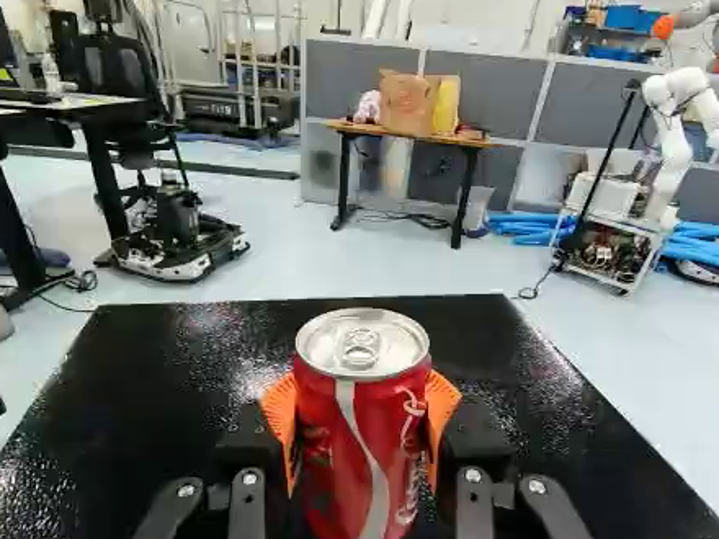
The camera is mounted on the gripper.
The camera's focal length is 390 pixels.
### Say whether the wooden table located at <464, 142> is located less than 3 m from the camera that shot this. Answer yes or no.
yes

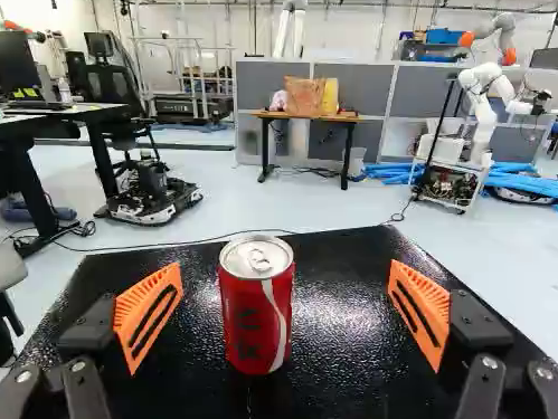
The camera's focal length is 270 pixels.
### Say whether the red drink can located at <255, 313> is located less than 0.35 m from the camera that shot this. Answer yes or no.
yes

